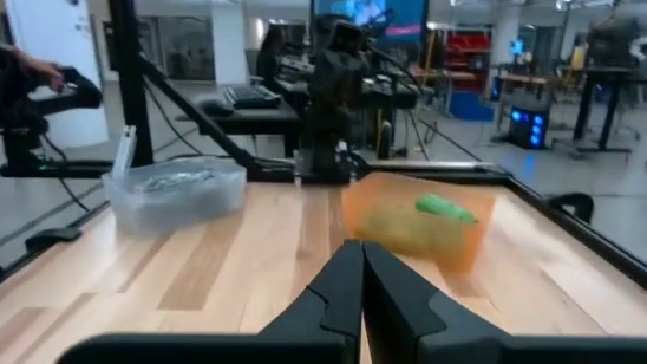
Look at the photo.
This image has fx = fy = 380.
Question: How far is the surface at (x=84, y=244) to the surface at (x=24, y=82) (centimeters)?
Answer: About 42.2cm.

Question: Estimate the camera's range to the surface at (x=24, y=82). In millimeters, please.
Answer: About 721mm.

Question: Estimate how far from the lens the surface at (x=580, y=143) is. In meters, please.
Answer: About 4.897m.

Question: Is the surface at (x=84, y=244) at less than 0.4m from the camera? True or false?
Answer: False.

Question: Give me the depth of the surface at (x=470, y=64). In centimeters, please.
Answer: About 515.8cm.

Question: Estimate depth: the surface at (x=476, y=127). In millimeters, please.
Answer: About 5312mm.

